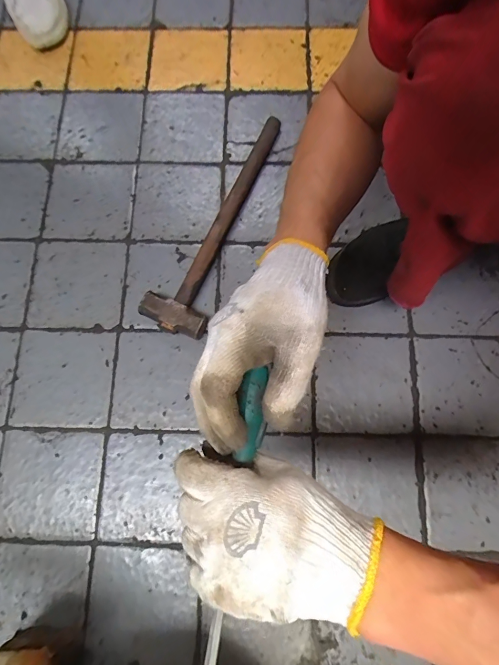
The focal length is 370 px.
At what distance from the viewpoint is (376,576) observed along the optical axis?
230mm

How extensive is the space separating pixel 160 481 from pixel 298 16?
81.3 centimetres

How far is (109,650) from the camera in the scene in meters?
0.485

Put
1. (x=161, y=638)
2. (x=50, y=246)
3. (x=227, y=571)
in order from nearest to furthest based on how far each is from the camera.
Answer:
(x=227, y=571) < (x=161, y=638) < (x=50, y=246)

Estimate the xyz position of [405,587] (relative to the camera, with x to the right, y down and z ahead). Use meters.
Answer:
(0.093, 0.152, 0.222)

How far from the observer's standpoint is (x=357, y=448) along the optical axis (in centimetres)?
54.6

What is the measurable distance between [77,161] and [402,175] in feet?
1.780

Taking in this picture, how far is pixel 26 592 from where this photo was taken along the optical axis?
0.496m

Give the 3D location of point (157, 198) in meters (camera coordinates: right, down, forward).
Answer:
(-0.152, -0.222, 0.615)

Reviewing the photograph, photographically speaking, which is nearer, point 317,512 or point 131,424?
point 317,512

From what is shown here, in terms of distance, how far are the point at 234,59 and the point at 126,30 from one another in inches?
7.01

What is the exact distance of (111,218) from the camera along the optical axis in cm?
60.5

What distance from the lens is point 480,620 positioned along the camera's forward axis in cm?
20.2

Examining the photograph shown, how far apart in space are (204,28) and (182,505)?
2.425 feet

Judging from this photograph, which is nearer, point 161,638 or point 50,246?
point 161,638

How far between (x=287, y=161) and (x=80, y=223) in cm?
35.4

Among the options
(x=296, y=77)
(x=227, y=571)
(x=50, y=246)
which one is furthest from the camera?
(x=296, y=77)

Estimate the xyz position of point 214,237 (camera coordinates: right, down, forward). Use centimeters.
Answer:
(-5.4, -14.9, 58.6)

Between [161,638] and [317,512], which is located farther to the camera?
[161,638]

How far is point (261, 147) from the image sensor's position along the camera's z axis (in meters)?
0.615

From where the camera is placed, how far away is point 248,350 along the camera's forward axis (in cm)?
26.8

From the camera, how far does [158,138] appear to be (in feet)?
2.024

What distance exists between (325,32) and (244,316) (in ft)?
2.161
